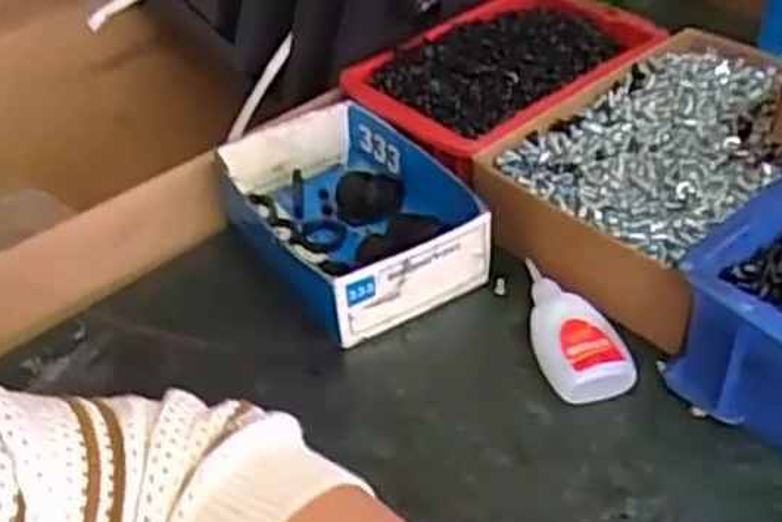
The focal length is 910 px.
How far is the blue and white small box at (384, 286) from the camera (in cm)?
55.8
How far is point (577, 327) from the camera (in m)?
0.483
